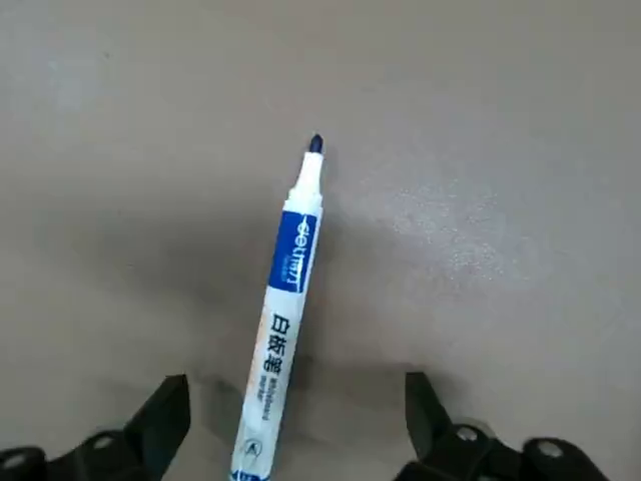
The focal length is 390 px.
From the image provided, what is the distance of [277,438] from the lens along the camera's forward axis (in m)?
0.147

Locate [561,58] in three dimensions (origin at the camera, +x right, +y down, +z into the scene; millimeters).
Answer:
(90, -69, 145)

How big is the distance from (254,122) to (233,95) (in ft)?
0.045

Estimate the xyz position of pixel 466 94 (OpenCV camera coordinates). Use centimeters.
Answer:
(5.5, -5.6, 14.7)

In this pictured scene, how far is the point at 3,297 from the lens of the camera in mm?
159

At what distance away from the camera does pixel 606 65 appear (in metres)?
0.144

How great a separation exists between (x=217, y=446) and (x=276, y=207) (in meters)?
0.098

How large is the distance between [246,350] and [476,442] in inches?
3.56

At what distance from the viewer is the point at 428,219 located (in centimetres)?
14.8

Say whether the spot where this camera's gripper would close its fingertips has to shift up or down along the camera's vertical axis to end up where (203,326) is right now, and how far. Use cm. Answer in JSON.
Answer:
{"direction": "up", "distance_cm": 2.1}

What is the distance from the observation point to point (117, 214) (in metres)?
0.156

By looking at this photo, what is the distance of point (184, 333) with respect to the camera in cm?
15.5

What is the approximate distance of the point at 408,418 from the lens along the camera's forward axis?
13.1 centimetres

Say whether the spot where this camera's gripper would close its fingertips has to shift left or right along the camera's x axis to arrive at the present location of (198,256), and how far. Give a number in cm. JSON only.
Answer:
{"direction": "left", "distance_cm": 4.0}

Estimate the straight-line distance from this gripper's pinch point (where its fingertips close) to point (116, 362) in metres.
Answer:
0.075

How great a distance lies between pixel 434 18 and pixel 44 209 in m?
0.173

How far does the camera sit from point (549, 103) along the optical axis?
145 millimetres

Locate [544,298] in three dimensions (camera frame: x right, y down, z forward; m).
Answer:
(0.085, 0.021, 0.146)

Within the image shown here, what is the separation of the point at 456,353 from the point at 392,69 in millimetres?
112

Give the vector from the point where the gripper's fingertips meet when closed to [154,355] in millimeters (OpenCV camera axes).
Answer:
(-59, -9, 0)

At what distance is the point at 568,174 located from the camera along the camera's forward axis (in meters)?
0.145

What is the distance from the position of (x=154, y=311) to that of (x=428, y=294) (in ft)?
0.356
